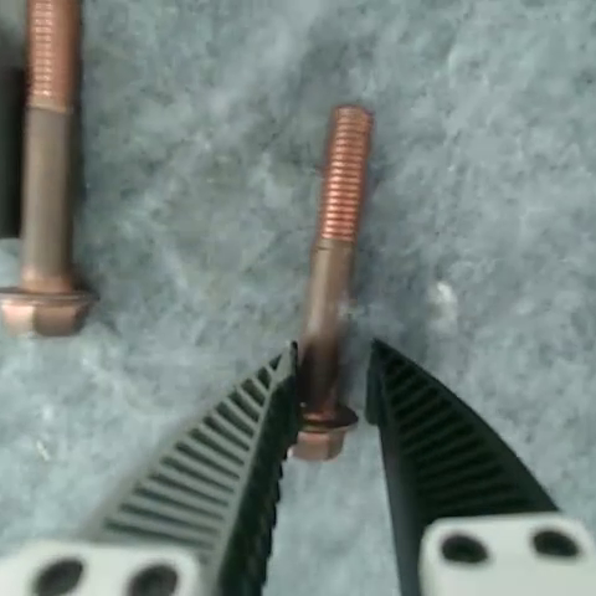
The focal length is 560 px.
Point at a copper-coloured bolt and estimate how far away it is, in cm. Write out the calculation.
Location: (328, 419)
Edge pixels: (323, 459), (346, 106)
Size in the image = √((346 - 323)² + (459 - 106)²) = 354 px
Physical size ≈ 7.4 cm
Depth = focal length × physical size / size in the image = 560 × 7.4 / 354 = 11.7 cm
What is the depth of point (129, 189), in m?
0.120
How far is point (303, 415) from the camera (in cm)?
12.3
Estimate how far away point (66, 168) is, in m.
0.116
